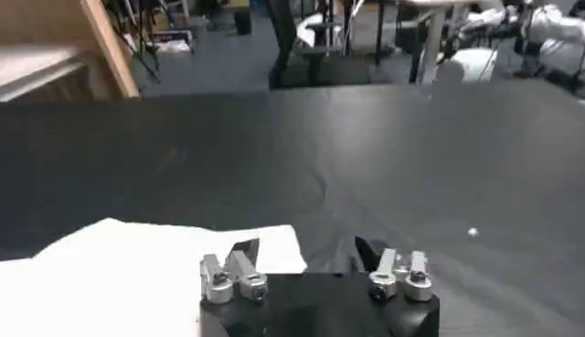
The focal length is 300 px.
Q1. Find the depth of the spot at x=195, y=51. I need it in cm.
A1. 419.8cm

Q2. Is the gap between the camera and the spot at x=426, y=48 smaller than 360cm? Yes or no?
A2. Yes

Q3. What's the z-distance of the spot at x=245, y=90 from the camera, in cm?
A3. 294.3cm

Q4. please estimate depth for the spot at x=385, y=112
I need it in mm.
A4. 431mm

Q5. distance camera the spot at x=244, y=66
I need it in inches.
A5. 139.8in

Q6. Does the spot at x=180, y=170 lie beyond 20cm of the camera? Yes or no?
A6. Yes

